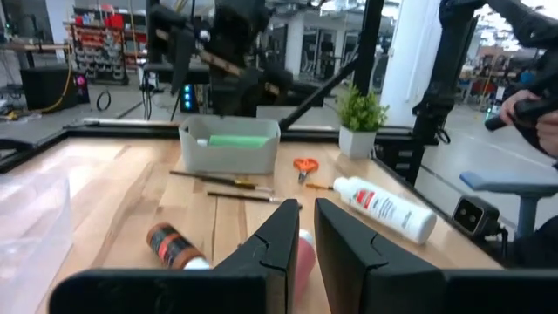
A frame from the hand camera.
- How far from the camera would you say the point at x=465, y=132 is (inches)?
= 139.2
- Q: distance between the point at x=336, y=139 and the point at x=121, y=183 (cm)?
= 49.4
